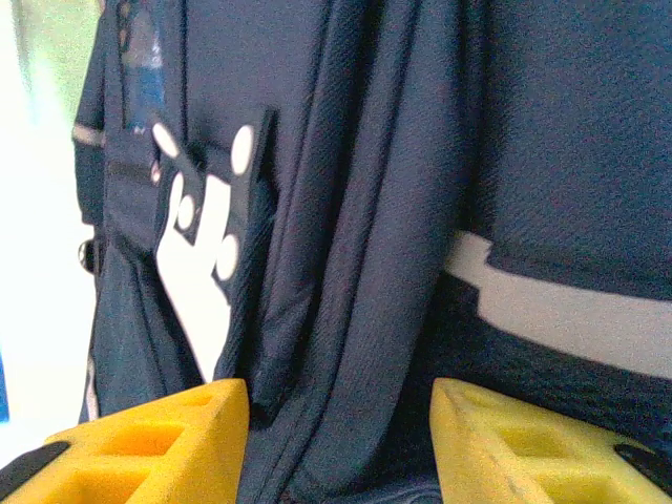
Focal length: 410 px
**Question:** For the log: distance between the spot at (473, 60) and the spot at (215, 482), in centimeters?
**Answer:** Around 9.2cm, point to point.

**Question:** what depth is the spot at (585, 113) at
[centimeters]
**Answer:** It's roughly 7.0cm from the lens.

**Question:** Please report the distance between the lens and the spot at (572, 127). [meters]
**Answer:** Depth: 0.071m.

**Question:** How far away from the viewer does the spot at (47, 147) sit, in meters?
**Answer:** About 0.447m from the camera.

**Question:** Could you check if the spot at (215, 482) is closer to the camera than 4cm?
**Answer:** No

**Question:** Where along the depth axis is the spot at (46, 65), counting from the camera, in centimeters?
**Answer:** Estimated at 44.0cm.

